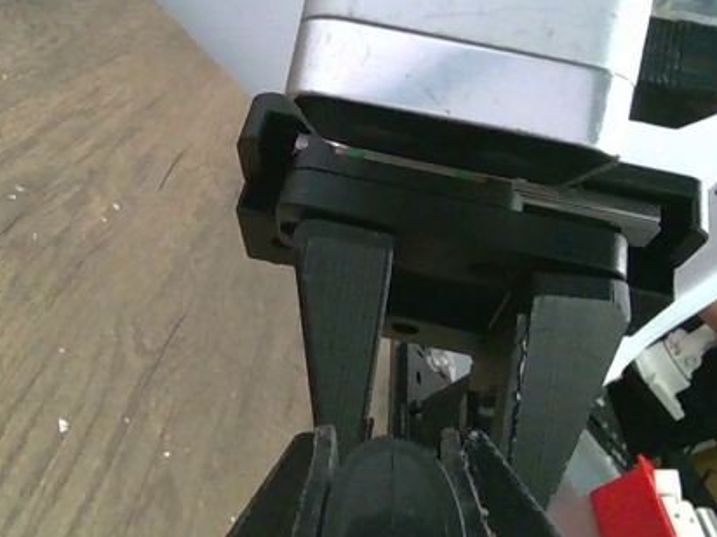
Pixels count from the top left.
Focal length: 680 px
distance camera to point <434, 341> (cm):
18.6
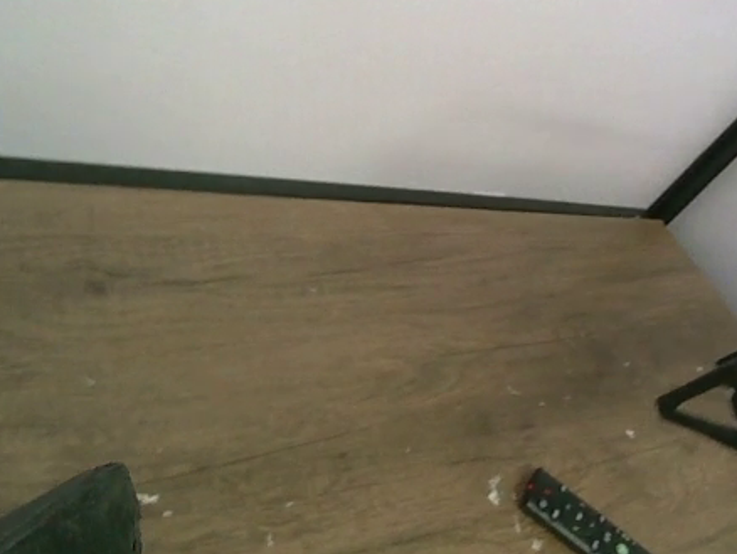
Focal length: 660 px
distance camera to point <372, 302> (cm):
54.0
